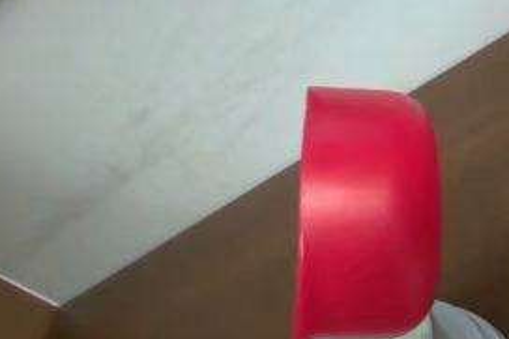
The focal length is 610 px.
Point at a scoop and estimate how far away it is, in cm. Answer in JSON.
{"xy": [371, 233], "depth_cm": 9.9}
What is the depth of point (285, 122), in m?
0.726
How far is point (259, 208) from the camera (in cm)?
75.9
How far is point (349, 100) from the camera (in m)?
0.111
